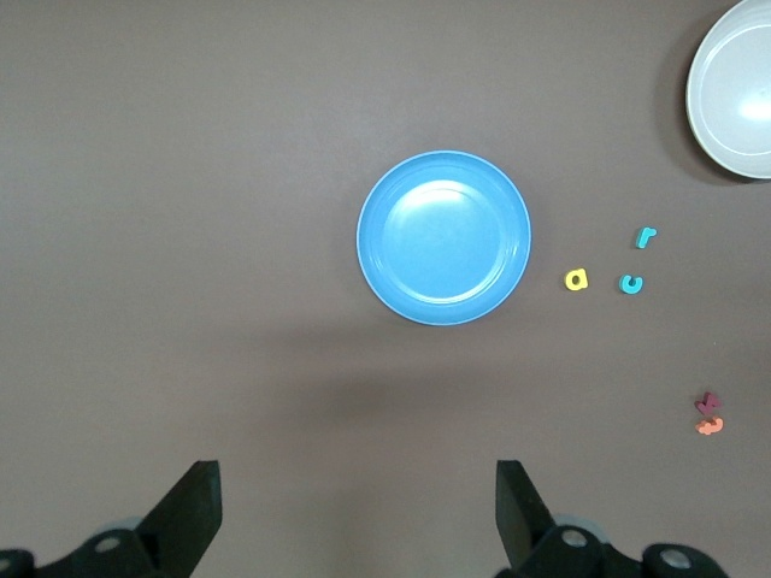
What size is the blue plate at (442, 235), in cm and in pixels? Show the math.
Physical size ≈ 19.7 cm
Opposite edges: (444, 151), (444, 324)
Apparent size = 324 − 151 = 173 px
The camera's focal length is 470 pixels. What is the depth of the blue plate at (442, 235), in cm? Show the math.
Depth = focal length × physical size ÷ apparent size = 470 × 19.7 ÷ 173 = 53.5 cm
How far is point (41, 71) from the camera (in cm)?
51.8
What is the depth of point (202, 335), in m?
0.568
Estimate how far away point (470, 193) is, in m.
0.536
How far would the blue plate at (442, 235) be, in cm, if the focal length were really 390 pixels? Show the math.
Depth = focal length × physical size ÷ apparent size = 390 × 19.7 ÷ 173 = 44.4 cm
